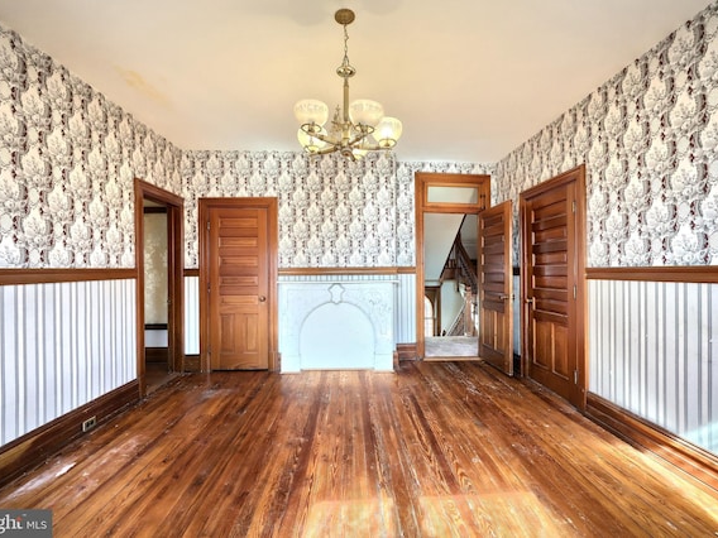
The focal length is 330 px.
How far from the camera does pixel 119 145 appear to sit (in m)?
3.03

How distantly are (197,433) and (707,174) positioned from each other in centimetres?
371

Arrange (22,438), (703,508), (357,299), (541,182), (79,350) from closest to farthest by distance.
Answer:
(703,508)
(22,438)
(79,350)
(541,182)
(357,299)

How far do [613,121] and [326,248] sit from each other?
3.08 m

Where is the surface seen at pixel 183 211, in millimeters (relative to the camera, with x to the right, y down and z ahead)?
(-2154, -711, 4097)

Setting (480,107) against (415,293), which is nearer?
(480,107)

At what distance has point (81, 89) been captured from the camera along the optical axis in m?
2.61

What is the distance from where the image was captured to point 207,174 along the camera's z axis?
163 inches

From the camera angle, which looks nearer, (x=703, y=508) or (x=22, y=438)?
(x=703, y=508)

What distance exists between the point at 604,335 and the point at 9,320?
411cm

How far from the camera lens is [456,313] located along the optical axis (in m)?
8.96

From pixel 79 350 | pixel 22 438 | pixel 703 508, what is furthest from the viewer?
pixel 79 350

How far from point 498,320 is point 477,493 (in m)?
2.52

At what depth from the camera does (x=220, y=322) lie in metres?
4.12

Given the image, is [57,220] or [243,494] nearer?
[243,494]

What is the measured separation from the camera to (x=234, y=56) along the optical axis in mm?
2269

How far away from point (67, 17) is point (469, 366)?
15.2ft

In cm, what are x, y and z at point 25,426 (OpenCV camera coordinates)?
(-209, 99, 212)

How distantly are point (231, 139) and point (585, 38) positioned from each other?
11.1ft

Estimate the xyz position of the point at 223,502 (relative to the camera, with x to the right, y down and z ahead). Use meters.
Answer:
(-0.70, 1.21, 1.72)

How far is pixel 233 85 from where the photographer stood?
2.63 m

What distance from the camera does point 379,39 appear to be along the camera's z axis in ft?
6.81

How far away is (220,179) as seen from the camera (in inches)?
163
